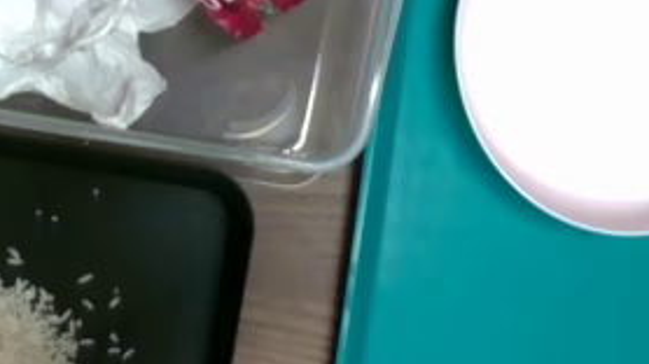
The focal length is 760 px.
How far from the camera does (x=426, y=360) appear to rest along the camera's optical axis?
0.390m

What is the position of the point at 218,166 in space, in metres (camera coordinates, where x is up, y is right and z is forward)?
(0.007, -0.052, 0.374)

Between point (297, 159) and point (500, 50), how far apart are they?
0.443 ft

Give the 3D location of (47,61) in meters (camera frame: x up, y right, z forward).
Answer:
(0.053, -0.123, 0.340)

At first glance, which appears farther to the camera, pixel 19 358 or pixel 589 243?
pixel 589 243

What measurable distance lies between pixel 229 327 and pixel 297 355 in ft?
0.128

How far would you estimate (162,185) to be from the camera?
1.218 ft

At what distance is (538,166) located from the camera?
0.394m

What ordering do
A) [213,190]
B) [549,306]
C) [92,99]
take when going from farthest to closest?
[549,306] → [213,190] → [92,99]

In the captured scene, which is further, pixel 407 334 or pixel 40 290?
pixel 407 334

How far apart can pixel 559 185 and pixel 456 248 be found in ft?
0.203

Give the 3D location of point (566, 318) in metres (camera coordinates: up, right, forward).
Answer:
(-0.073, 0.128, 0.401)

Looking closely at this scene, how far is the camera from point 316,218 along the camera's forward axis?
0.384 metres

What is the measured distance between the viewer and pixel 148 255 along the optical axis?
0.370 meters

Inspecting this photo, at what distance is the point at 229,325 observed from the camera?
370 mm

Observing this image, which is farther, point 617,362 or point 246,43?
point 617,362

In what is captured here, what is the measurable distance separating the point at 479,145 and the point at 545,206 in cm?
4.7

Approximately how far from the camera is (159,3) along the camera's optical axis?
0.353m

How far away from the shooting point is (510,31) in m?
0.392

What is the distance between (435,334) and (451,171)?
8.5 centimetres

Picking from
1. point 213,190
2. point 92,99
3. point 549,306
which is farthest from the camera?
point 549,306

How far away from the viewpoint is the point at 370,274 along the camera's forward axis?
38.4 centimetres

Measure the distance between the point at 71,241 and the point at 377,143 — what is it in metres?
0.158
